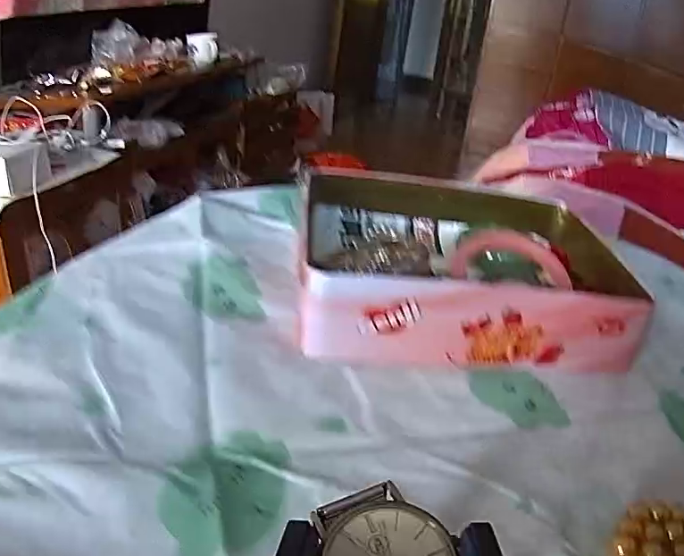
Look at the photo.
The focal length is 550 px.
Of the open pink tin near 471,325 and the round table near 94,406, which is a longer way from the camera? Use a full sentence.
Of the open pink tin near 471,325 and the round table near 94,406, the one farther from the camera is the open pink tin.
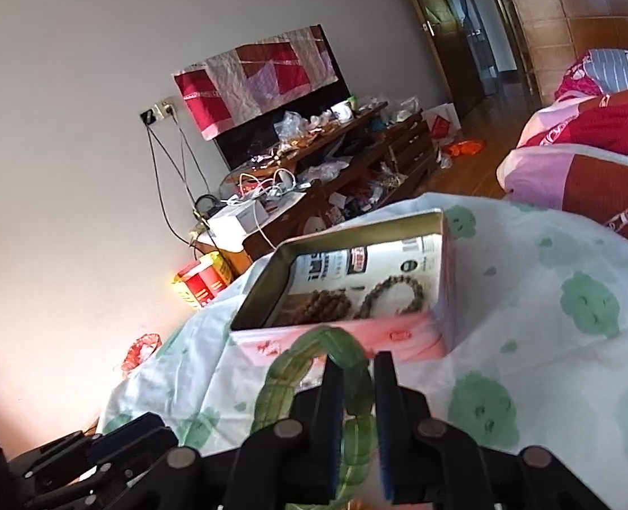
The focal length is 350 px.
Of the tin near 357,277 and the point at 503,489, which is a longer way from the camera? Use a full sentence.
Of the tin near 357,277 and the point at 503,489, the one farther from the camera is the tin near 357,277.
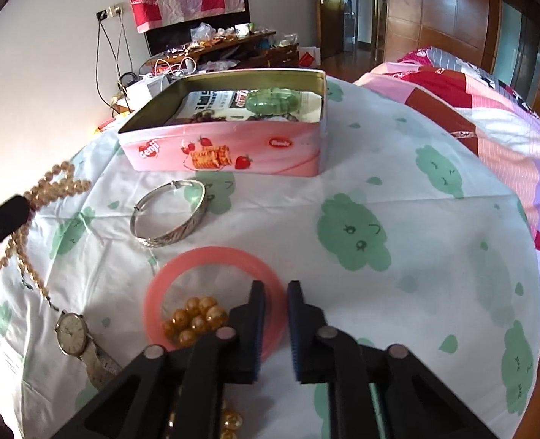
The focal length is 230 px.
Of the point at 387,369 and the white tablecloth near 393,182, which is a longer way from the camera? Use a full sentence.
Of the point at 387,369 and the white tablecloth near 393,182, the one farther from the camera is the white tablecloth near 393,182.
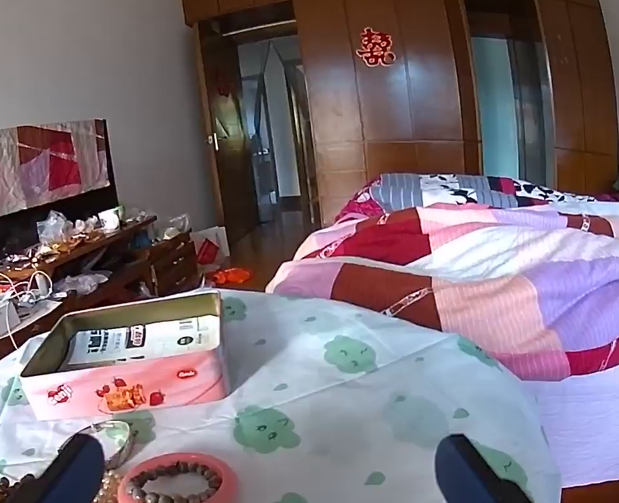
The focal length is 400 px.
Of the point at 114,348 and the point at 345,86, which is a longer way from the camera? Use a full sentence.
Of the point at 114,348 and the point at 345,86, the one farther from the camera is the point at 345,86.
